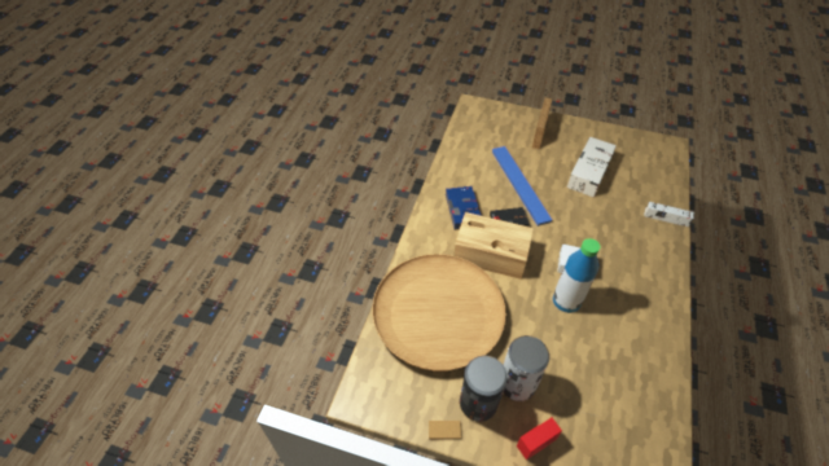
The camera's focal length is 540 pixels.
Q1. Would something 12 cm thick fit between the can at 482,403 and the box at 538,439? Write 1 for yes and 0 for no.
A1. 0

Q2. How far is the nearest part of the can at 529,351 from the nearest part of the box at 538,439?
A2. 5 cm

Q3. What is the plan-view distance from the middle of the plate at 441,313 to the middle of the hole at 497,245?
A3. 17 cm

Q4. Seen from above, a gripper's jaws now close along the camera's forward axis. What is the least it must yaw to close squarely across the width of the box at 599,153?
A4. 62 deg

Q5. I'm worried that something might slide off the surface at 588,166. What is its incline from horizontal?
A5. 0 deg

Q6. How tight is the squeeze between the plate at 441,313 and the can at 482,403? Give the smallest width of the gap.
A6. 3 cm

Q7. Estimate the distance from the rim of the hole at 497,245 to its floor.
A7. 2 cm

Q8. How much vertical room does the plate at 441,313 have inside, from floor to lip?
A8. 3 cm

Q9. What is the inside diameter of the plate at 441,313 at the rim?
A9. 25 cm

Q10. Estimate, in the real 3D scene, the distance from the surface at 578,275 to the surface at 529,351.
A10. 18 cm

